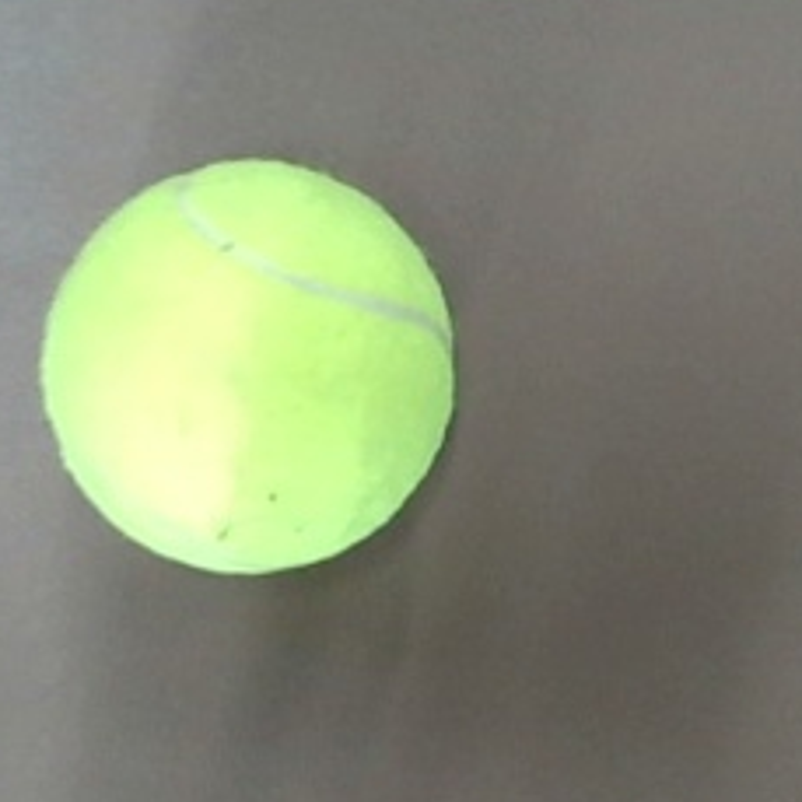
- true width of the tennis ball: 6.4 centimeters.
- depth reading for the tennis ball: 20.0 centimeters.
